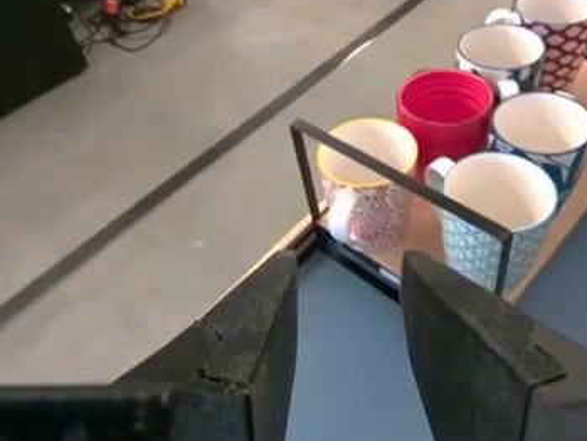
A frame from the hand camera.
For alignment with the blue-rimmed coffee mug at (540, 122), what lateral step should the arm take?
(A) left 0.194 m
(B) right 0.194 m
B
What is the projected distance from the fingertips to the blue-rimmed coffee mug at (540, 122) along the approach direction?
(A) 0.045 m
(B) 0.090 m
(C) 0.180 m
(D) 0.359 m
D
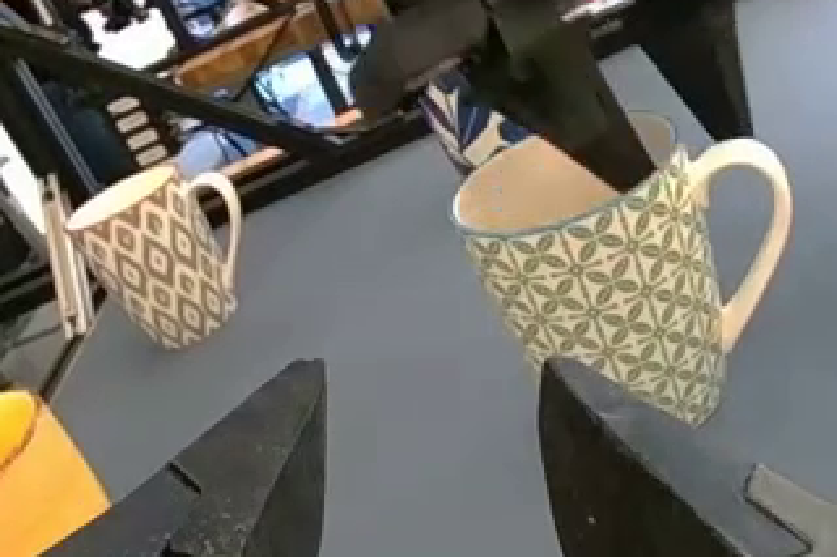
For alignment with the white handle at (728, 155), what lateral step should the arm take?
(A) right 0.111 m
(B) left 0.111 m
A
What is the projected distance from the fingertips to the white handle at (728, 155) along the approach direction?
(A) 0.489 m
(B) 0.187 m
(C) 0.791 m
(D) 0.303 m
B
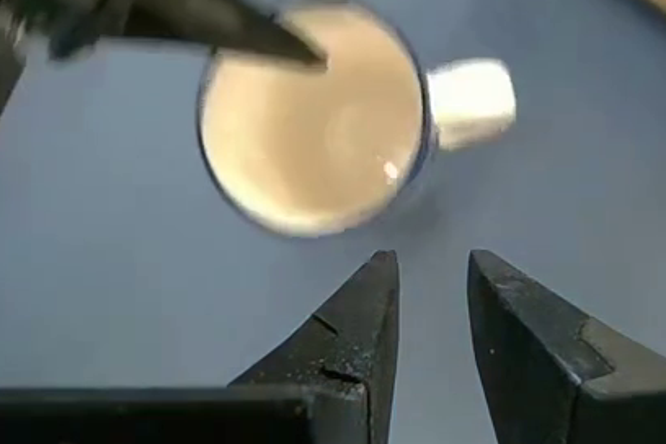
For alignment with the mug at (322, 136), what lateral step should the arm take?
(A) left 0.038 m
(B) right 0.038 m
A
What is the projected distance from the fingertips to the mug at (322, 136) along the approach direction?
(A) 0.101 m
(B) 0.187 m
A
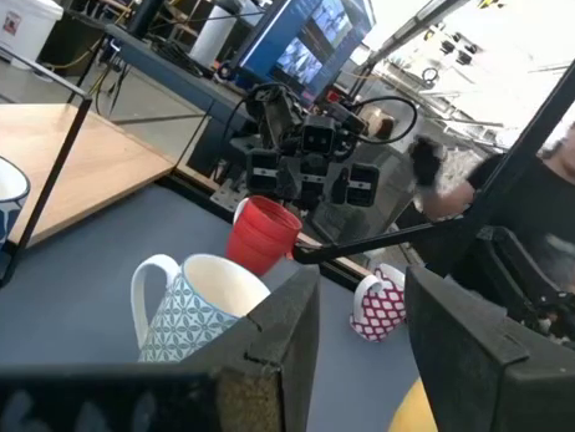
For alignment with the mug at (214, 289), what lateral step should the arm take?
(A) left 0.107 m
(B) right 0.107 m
A
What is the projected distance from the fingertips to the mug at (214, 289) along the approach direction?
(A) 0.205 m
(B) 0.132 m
A
